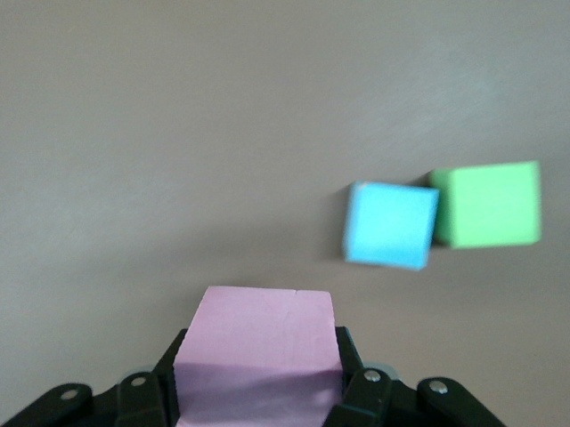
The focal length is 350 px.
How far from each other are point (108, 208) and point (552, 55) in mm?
436

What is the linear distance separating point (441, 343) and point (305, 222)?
175 millimetres

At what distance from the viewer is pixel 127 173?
1.128ft

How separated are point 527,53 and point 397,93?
114mm

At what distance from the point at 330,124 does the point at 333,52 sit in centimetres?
6.6

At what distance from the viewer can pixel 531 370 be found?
32.4cm

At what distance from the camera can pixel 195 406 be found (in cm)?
12.2

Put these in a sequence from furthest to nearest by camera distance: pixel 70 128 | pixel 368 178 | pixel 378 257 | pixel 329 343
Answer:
pixel 70 128
pixel 368 178
pixel 378 257
pixel 329 343

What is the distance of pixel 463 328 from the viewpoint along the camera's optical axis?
1.072 feet

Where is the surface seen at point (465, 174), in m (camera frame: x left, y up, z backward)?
(-0.133, 0.030, -0.255)

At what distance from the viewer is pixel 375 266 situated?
32.8 centimetres

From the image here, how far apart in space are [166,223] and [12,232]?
0.564ft

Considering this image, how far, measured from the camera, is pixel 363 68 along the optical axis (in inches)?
12.29

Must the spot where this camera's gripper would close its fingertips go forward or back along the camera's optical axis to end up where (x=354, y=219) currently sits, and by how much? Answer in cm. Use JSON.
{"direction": "forward", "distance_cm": 10.4}

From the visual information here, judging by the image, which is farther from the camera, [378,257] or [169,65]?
[169,65]

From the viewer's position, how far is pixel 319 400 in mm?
120

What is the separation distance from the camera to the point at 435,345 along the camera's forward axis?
13.02 inches

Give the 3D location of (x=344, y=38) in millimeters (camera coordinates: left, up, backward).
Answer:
(-52, 160, -311)

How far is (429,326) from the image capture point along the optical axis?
0.33 m

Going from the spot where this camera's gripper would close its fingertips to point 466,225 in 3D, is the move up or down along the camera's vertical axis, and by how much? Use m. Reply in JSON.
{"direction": "up", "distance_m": 0.052}

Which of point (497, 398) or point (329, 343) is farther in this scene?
point (497, 398)

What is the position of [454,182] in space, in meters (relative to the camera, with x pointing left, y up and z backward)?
(-0.125, 0.024, -0.256)

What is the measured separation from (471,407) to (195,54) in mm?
339

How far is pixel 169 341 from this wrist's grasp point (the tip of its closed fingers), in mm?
234

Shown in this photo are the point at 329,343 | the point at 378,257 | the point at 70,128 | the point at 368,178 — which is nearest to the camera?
the point at 329,343

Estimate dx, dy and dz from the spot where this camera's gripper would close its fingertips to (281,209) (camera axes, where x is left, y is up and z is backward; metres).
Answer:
(-0.006, 0.065, -0.168)

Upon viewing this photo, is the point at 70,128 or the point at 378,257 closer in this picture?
the point at 378,257
